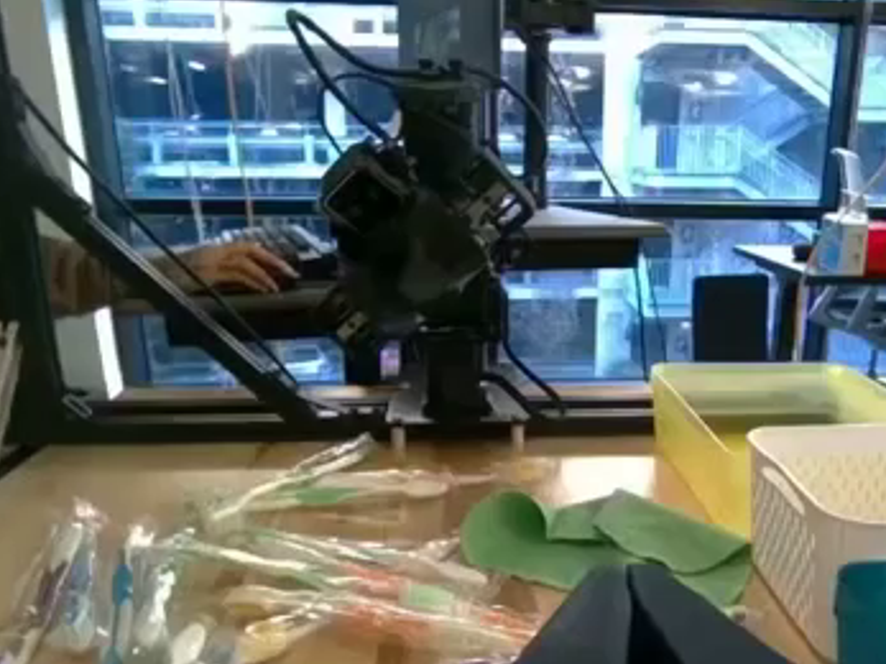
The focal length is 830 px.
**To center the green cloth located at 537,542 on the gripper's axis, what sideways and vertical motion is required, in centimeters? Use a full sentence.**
To center the green cloth located at 537,542 on the tool axis, the gripper moves 2.5 centimeters left and 18.9 centimeters down.

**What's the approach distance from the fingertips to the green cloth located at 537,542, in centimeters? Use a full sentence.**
The remaining forward travel before the fingers are even with the green cloth located at 537,542 is 39.1 centimeters.

